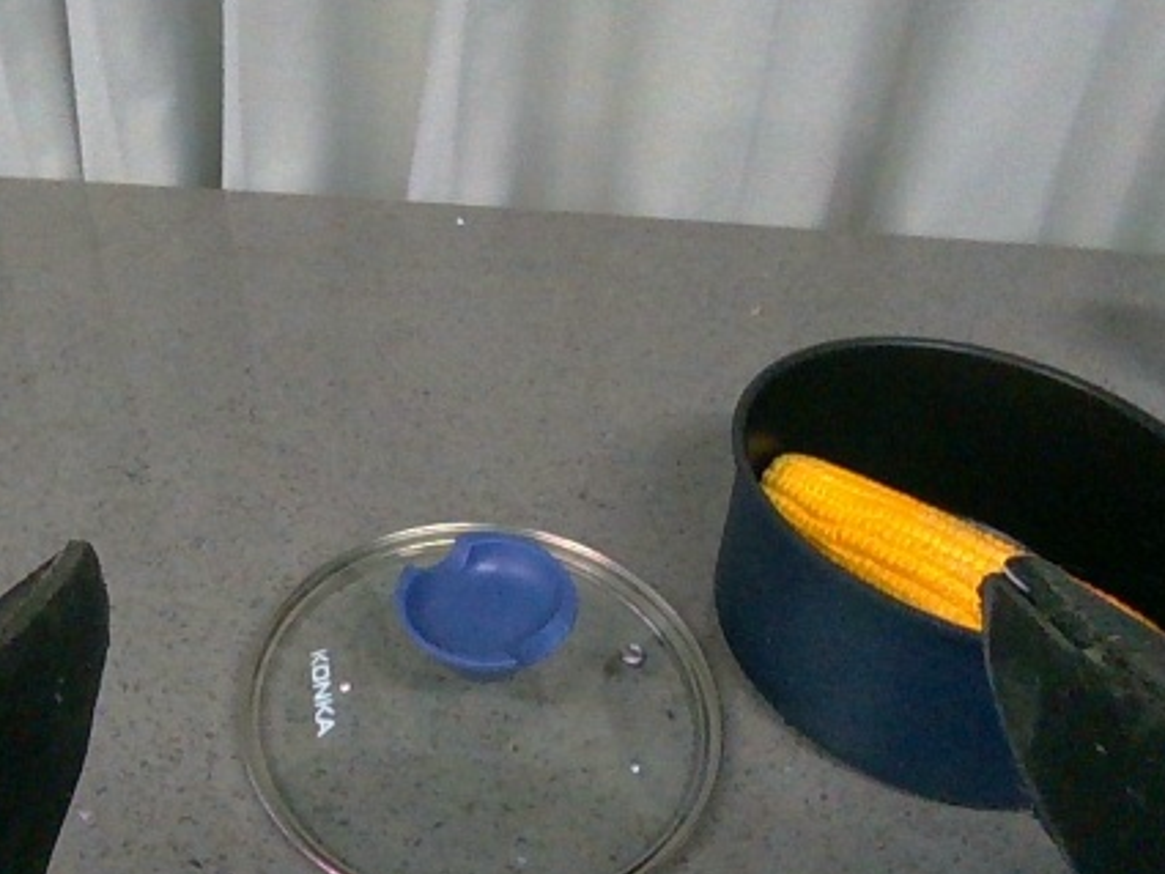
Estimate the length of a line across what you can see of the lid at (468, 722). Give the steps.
Physical size ≈ 16.3 cm
Opposite edges: (251, 699), (720, 749)
Size in the image = √((720 - 251)² + (749 - 699)²) = 472 px
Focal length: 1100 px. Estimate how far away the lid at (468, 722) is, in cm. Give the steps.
Distance from the camera = focal length × physical size / size in the image = 1100 × 16.3 / 472 = 38.0 cm
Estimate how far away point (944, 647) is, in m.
0.32
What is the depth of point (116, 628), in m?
0.42
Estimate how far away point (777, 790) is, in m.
0.36
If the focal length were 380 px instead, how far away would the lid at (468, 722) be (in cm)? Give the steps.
Distance from the camera = focal length × physical size / size in the image = 380 × 16.3 / 472 = 13.1 cm
